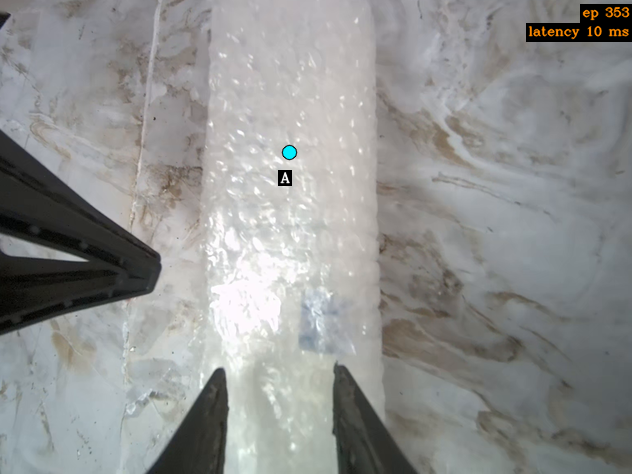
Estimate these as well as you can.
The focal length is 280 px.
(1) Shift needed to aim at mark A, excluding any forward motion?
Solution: 0.003 meters to the right; 0.059 meters up
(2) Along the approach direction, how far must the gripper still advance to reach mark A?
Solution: 0.068 meters
